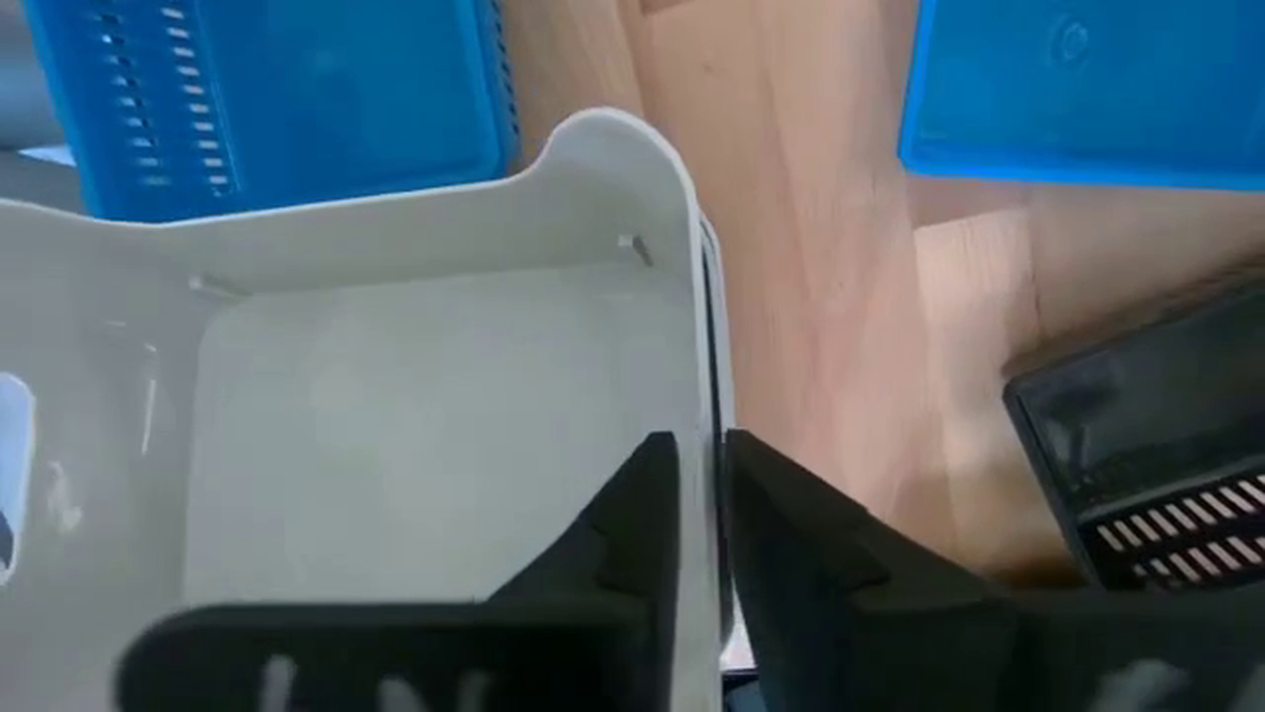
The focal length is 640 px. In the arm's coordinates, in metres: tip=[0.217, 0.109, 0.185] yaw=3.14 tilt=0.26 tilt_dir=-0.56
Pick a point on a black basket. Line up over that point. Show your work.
Black basket: pixel (1139, 416)
Going straight down, the gripper lands at: (749, 306)
Offset right in the image ≈ 0.170 m
Offset up in the image ≈ -0.043 m
Image right, in the arm's axes = (cos(yaw), sin(yaw)) = (cos(3.14), sin(3.14)) = (-1.000, 0.002)
Image up, in the arm's axes = (-sin(yaw), cos(yaw)) = (-0.002, -1.000)
Move = offset right × image right + offset up × image up = 0.170 × (-1.000, 0.002) + (-0.043) × (-0.002, -1.000) = (-0.170, 0.043) m
Target = tip + move = (0.217, 0.109) + (-0.170, 0.043) = (0.047, 0.152) m
Distance to move = √((-0.170)² + 0.043²) = 0.175 m
Already lined up (within 0.02 m)? 0.175 ≥ 0.02, so no
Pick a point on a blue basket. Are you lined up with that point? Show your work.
Blue basket: pixel (248, 105)
Going straight down, the gripper lands at: (749, 306)
Offset right in the image ≈ -0.237 m
Offset up in the image ≈ 0.093 m
Image right, in the arm's axes = (cos(yaw), sin(yaw)) = (cos(3.14), sin(3.14)) = (-1.000, 0.002)
Image up, in the arm's axes = (-sin(yaw), cos(yaw)) = (-0.002, -1.000)
Move = offset right × image right + offset up × image up = -0.237 × (-1.000, 0.002) + 0.093 × (-0.002, -1.000) = (0.237, -0.093) m
Target = tip + move = (0.217, 0.109) + (0.237, -0.093) = (0.454, 0.016) m
Distance to move = √(0.237² + (-0.093)²) = 0.255 m
Lined up (within 0.02 m)? 0.255 ≥ 0.02, so no
